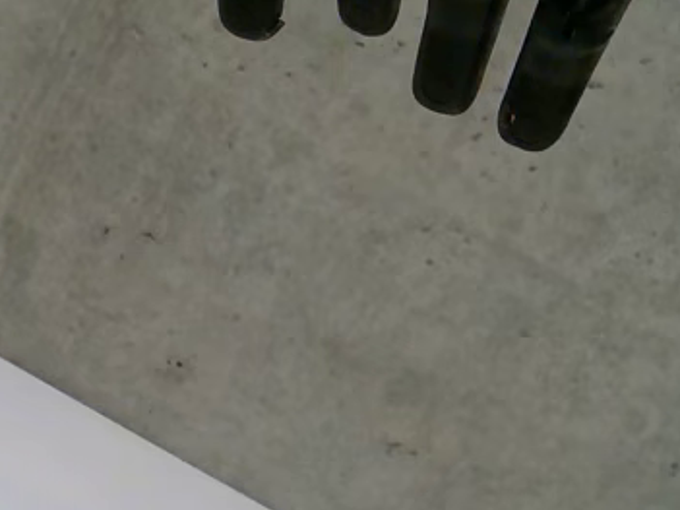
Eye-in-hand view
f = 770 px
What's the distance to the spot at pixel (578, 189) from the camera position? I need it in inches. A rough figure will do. The camera is 26 inches from the spot at pixel (578, 189).
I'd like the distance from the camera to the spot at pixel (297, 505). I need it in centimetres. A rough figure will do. I'd estimate 68 centimetres.
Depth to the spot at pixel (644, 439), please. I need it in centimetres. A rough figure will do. It's about 68 centimetres away.
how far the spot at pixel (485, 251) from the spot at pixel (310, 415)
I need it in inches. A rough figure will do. Close to 8 inches.
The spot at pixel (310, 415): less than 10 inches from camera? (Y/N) N
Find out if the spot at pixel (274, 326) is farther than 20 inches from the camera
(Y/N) Y
